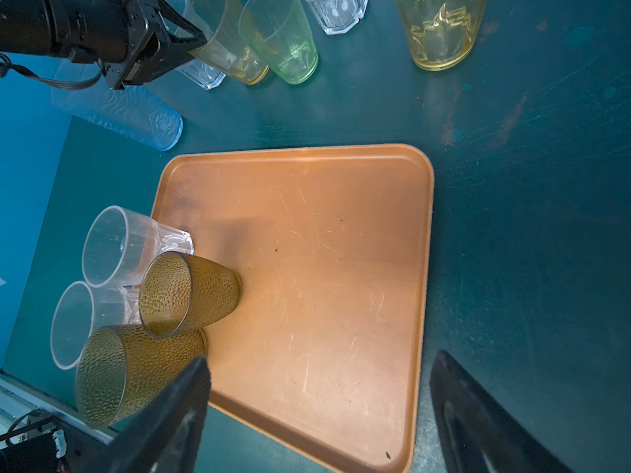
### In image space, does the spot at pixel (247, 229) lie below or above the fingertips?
Above

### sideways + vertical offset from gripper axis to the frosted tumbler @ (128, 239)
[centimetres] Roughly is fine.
Left 19 cm / down 6 cm

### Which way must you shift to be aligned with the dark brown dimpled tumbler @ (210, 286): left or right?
Left

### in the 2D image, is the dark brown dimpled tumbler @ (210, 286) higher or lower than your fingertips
Higher

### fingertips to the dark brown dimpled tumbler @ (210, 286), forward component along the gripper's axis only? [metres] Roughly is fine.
0.14 m

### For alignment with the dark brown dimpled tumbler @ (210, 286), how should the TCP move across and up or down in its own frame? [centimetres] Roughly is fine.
Left 10 cm / down 8 cm

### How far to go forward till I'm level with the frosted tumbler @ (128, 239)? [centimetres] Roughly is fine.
18 cm

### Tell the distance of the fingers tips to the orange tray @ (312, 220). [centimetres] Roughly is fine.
20 cm

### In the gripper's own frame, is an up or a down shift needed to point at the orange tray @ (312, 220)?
Down

